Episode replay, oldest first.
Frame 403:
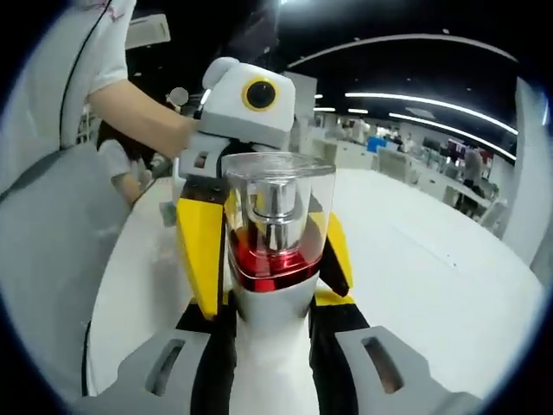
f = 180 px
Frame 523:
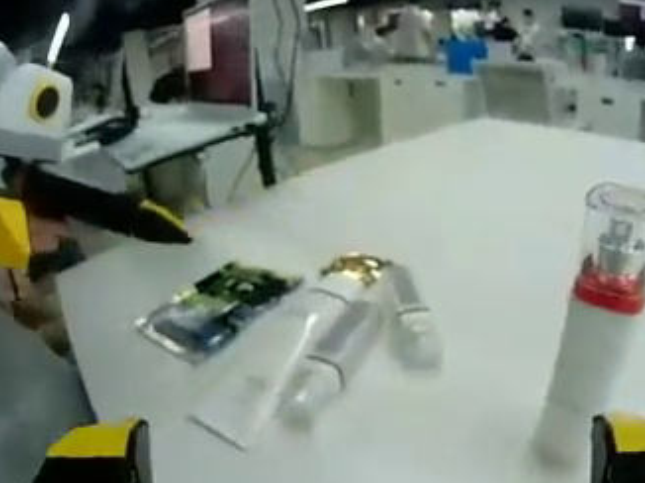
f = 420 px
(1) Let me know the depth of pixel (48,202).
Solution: 257 millimeters
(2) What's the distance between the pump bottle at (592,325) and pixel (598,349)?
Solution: 14 millimeters
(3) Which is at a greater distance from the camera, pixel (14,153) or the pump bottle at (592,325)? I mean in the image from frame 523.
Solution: Pixel (14,153)
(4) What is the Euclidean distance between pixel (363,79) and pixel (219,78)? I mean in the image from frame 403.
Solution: 5032 millimeters
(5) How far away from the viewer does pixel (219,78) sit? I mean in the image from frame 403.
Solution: 121 millimeters
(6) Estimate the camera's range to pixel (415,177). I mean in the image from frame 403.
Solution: 1702 millimeters
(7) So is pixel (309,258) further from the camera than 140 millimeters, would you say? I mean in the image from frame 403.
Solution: No
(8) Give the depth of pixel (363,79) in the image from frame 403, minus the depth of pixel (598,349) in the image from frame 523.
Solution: 3171 millimeters
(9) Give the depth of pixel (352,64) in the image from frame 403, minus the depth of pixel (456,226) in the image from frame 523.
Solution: 2283 millimeters
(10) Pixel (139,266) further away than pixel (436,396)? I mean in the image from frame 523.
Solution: Yes
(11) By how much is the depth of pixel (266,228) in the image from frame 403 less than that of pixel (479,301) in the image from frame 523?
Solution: 313 millimeters
